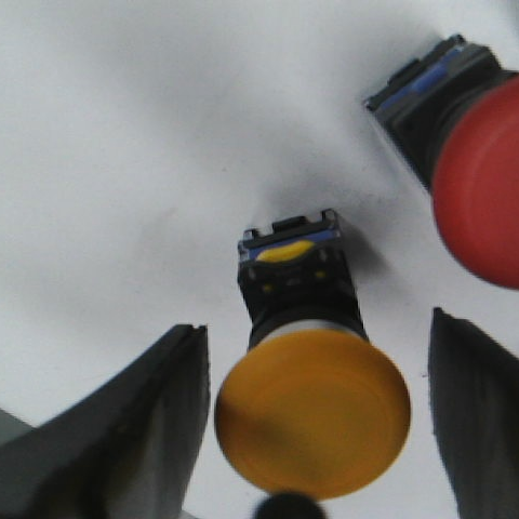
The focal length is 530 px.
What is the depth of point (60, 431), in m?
0.074
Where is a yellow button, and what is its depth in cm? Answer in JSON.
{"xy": [313, 408], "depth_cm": 10.0}
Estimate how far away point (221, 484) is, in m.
0.204
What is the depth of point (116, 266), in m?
0.169
